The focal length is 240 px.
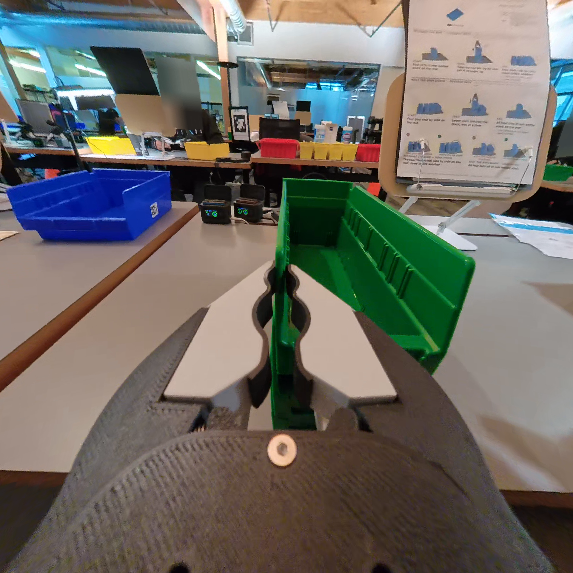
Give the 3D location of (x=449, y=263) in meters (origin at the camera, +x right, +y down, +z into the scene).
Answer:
(0.094, -0.013, 0.138)

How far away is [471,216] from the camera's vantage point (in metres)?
2.523

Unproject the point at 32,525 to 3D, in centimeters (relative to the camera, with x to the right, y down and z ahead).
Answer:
(-18.6, 17.5, 17.6)

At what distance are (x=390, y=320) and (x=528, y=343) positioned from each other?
0.283 metres

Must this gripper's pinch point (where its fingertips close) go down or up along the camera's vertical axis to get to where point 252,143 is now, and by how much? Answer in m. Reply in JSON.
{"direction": "up", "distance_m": 1.534}

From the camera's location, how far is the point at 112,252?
1.560 ft

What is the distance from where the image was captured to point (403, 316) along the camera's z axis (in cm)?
17.4

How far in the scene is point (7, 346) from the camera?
0.885 ft

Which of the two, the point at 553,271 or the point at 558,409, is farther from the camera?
the point at 553,271

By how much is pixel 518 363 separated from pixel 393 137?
450 mm

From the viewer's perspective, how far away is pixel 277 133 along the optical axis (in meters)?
2.476

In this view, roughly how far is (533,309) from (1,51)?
29.502 feet

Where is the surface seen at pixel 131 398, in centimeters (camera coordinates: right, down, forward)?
(-4.1, 3.0, 6.4)

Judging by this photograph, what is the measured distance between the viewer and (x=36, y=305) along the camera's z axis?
13.06 inches

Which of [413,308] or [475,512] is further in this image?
[413,308]

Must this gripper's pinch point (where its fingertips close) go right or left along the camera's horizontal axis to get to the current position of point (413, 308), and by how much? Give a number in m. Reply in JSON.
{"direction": "right", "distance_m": 0.089}

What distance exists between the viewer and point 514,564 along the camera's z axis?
0.125 ft

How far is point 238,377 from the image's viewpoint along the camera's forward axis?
69 millimetres

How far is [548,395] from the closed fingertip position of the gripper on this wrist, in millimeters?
330

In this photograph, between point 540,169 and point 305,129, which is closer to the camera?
point 540,169

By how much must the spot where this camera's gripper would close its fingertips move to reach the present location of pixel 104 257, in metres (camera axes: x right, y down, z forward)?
(-0.346, -0.041, 0.304)

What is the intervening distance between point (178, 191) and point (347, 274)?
2055 mm

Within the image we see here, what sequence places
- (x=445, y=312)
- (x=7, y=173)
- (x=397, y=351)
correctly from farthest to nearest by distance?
(x=7, y=173), (x=445, y=312), (x=397, y=351)

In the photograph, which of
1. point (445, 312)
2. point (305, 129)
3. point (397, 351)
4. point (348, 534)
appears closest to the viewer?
point (348, 534)

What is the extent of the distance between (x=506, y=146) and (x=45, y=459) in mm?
816

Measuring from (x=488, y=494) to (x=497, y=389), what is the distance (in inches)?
11.61

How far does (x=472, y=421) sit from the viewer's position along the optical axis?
0.232 metres
